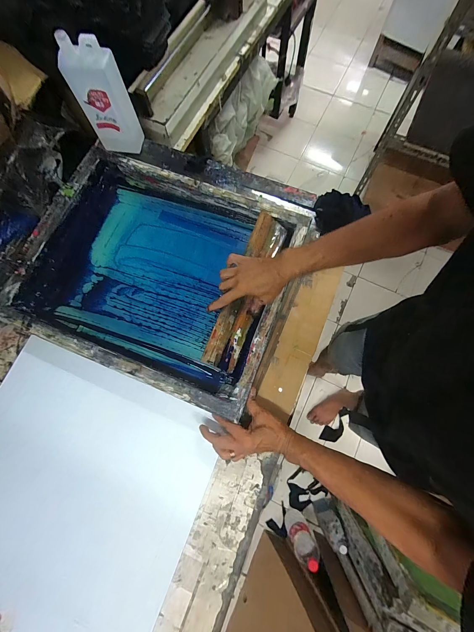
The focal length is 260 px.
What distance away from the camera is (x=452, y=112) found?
1231mm

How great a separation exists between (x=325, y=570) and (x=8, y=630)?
3.068ft

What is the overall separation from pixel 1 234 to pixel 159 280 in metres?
0.559

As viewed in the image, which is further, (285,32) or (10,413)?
(285,32)

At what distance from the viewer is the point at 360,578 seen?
84.8cm

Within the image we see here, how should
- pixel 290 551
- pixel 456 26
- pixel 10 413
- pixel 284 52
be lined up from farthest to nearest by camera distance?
1. pixel 284 52
2. pixel 290 551
3. pixel 456 26
4. pixel 10 413

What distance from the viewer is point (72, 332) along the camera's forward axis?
55.0 centimetres

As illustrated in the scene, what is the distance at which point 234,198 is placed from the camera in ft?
1.901

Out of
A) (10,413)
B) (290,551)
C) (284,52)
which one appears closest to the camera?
(10,413)

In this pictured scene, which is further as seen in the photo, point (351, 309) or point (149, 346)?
point (351, 309)

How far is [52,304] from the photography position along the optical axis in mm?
567

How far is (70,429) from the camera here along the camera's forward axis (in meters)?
0.514

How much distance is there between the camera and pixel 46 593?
1.471 ft

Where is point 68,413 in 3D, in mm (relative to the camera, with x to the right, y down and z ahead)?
(-341, 197, 522)

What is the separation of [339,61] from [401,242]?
7.288 ft

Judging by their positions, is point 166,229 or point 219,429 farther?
point 166,229

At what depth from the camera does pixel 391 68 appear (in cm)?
161.9

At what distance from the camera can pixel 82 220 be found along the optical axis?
2.020ft

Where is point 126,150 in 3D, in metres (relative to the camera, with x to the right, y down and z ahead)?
(-0.278, -0.415, 0.648)

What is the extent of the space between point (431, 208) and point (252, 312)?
0.325 meters

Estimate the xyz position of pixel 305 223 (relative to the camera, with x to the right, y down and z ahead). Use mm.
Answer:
(149, -202, 563)

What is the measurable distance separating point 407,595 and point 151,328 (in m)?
0.930

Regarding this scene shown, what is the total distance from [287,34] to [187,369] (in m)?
1.384
